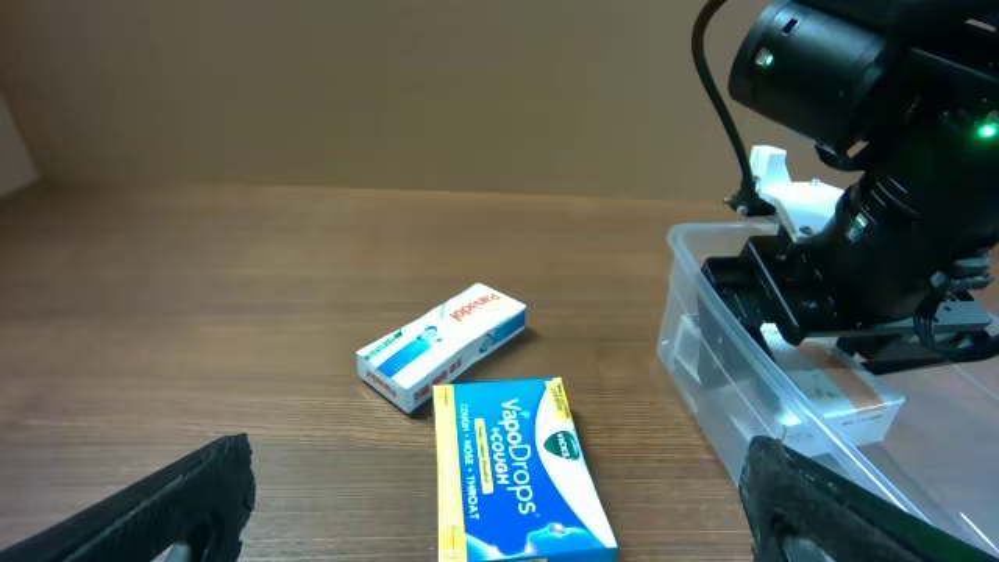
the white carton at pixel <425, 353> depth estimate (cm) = 33
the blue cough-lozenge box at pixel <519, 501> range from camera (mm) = 241
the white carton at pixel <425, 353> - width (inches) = 2
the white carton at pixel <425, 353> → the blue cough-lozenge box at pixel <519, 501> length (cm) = 12
